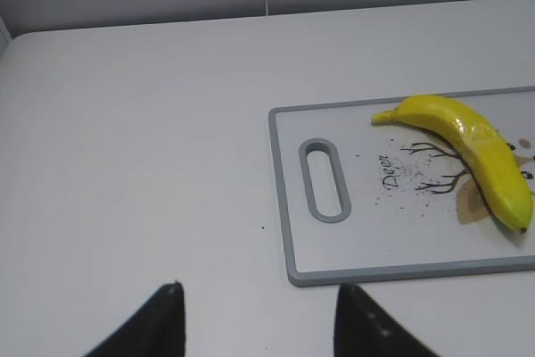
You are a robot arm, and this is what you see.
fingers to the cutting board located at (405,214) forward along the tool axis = 28 centimetres
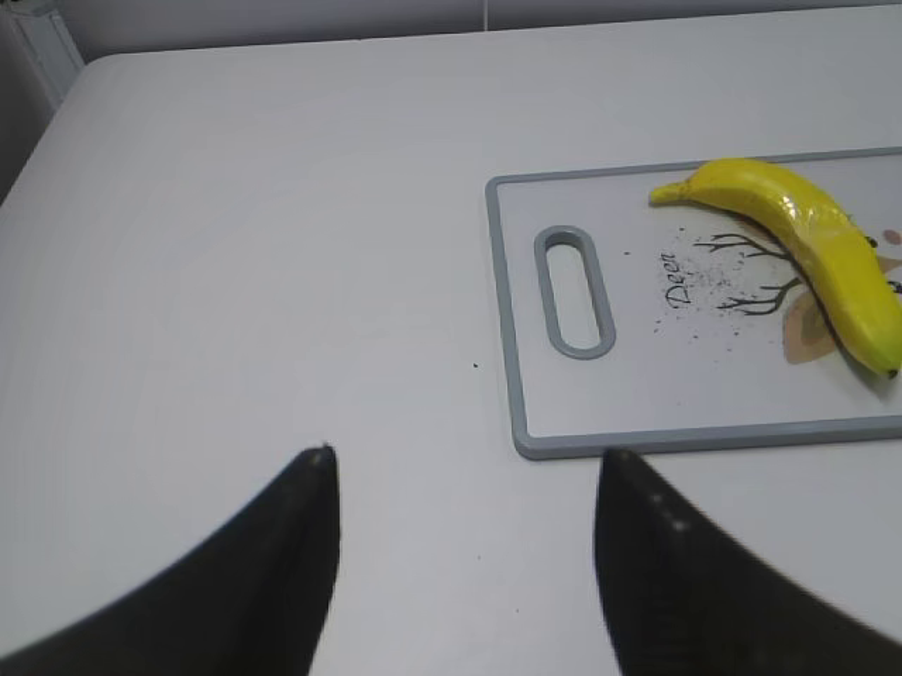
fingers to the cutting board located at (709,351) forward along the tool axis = 27 centimetres
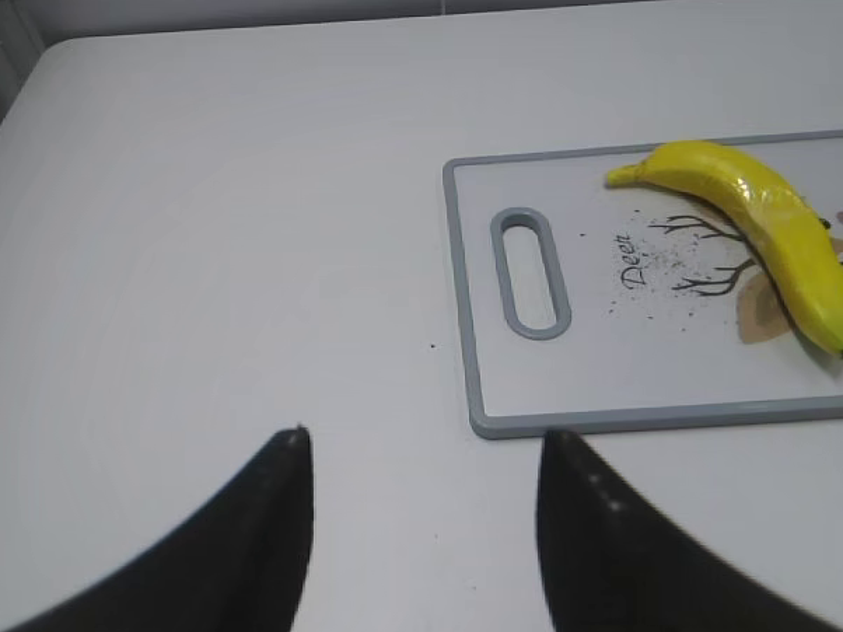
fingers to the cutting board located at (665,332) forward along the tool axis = 27 centimetres
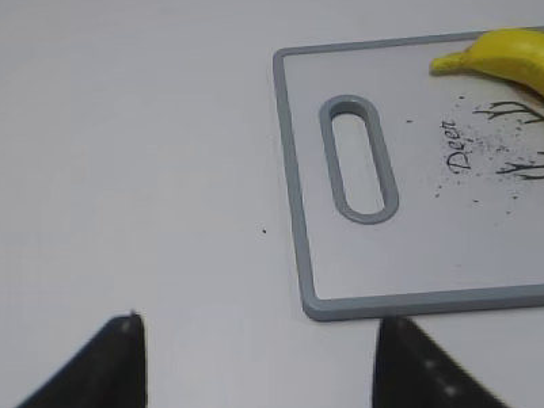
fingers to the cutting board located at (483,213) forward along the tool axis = 28 centimetres
